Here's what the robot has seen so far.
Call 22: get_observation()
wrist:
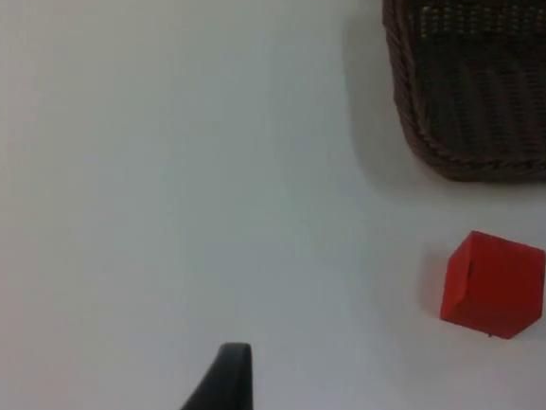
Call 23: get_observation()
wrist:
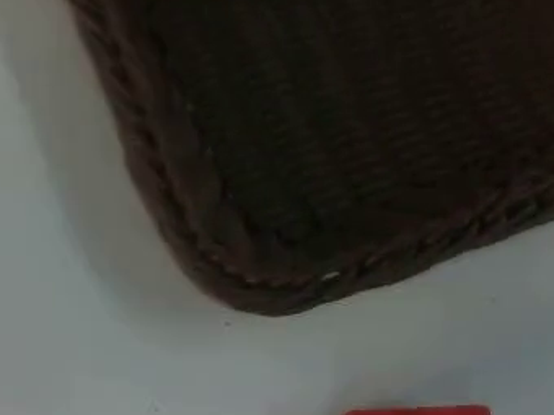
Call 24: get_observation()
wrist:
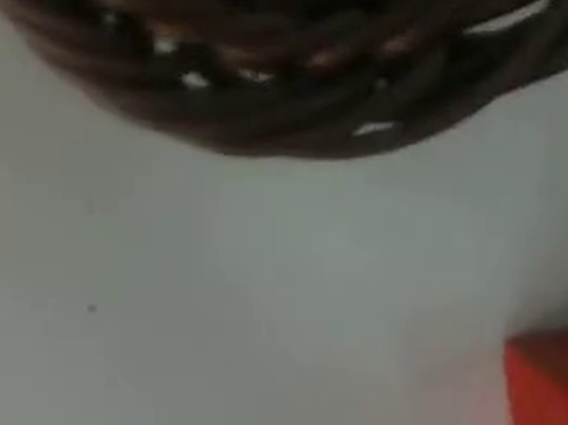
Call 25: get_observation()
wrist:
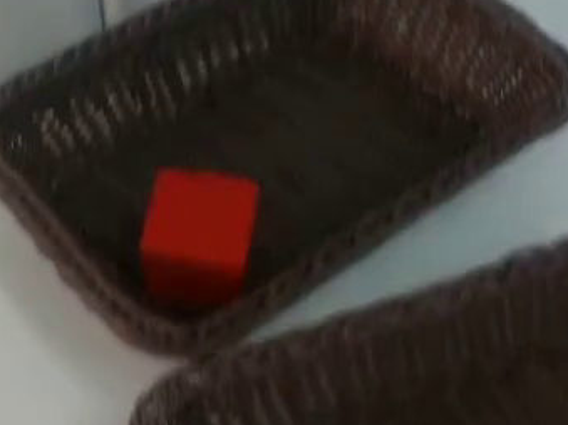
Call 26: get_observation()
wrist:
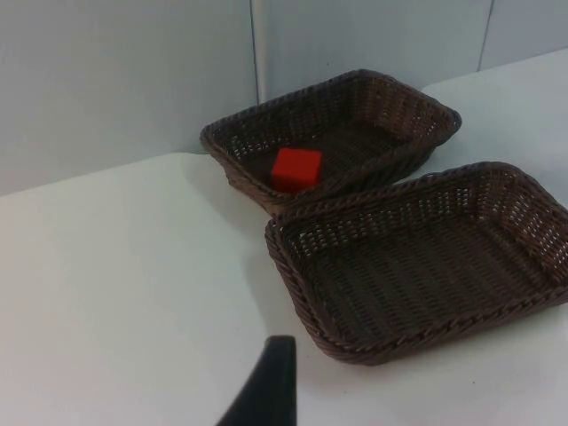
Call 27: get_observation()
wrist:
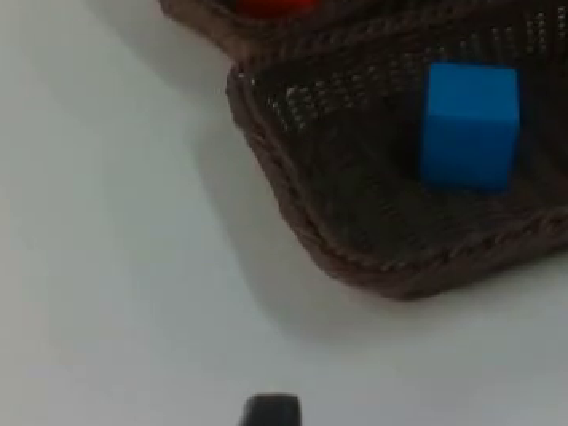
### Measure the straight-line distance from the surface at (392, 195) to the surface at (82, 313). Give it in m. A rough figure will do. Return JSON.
{"answer_m": 0.18}

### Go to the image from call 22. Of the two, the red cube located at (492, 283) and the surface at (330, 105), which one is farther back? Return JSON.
{"answer": "surface at (330, 105)"}

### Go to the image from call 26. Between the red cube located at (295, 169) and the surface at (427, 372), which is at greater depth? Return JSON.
{"answer": "red cube located at (295, 169)"}

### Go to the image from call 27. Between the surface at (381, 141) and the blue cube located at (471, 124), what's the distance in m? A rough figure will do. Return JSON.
{"answer_m": 0.08}

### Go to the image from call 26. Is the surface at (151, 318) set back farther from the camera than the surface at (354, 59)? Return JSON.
{"answer": false}

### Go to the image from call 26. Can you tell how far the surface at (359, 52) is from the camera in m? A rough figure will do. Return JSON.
{"answer_m": 0.80}

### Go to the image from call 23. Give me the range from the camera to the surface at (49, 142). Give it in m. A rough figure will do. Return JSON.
{"answer_m": 0.40}

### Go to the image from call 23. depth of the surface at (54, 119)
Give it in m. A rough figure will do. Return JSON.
{"answer_m": 0.41}

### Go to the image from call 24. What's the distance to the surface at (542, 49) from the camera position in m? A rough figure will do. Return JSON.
{"answer_m": 0.14}

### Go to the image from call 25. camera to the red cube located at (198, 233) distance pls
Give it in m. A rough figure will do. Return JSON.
{"answer_m": 0.48}

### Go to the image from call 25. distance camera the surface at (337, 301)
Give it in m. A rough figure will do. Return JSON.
{"answer_m": 0.54}

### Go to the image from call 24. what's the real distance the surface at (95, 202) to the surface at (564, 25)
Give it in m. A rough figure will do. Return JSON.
{"answer_m": 0.09}

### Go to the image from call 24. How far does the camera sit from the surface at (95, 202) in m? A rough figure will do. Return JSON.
{"answer_m": 0.20}

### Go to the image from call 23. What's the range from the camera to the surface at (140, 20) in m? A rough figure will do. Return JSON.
{"answer_m": 0.40}

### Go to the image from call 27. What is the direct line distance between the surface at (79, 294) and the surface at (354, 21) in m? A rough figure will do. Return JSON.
{"answer_m": 0.24}

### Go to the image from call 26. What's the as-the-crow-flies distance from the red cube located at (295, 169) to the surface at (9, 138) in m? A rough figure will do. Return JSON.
{"answer_m": 0.34}

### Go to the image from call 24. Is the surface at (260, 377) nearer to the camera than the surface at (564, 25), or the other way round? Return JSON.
{"answer": "surface at (564, 25)"}

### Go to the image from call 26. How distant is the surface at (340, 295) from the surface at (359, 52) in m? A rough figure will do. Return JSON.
{"answer_m": 0.42}

